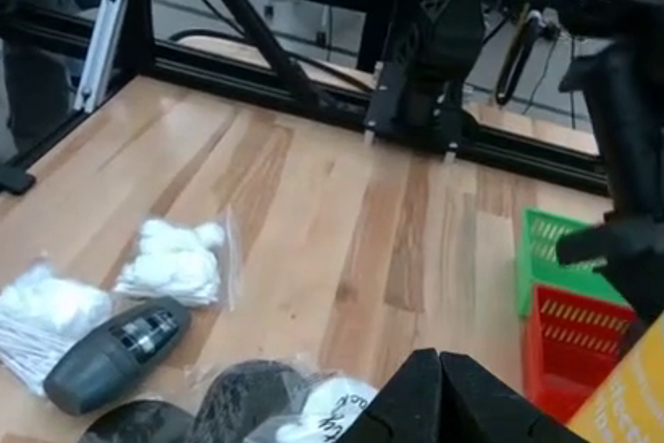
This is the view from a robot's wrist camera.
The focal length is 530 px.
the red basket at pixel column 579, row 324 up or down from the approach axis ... Down.
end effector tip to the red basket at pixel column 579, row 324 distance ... 0.398 meters.
